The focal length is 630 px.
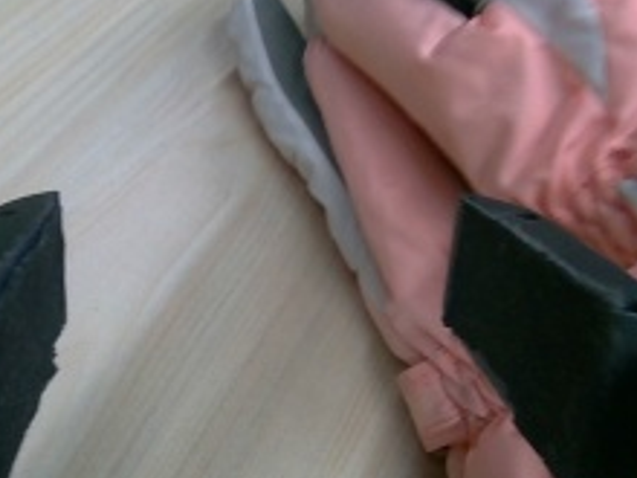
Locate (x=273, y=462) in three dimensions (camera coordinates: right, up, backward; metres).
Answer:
(-0.013, -0.062, -0.179)

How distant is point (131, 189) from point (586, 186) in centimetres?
13.3

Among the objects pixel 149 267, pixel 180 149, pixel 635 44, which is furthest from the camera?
pixel 180 149

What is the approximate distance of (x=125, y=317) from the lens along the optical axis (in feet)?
0.60

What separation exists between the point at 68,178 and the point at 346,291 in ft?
0.33

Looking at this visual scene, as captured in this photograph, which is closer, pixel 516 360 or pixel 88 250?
pixel 516 360

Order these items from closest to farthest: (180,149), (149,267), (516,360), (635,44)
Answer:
(516,360) < (635,44) < (149,267) < (180,149)

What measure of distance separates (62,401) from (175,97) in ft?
0.38

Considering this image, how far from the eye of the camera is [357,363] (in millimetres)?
201

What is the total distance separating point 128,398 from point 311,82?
12.0 centimetres

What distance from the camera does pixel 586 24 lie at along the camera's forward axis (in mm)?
173

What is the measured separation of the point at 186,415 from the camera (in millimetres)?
176

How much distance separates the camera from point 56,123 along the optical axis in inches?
8.08

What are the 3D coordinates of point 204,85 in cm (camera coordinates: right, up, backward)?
(-4.4, 5.8, -23.3)

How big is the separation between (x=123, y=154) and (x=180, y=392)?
3.28 inches

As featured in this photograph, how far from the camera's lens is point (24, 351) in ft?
0.25

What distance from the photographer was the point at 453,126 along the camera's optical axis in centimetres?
18.4

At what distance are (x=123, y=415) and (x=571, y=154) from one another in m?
0.14

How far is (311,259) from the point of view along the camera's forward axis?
213 millimetres

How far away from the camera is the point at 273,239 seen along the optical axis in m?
0.21

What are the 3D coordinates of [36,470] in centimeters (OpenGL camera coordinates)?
(-7.3, -6.1, -15.7)

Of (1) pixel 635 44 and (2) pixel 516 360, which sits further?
(1) pixel 635 44

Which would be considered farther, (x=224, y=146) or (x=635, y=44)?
(x=224, y=146)
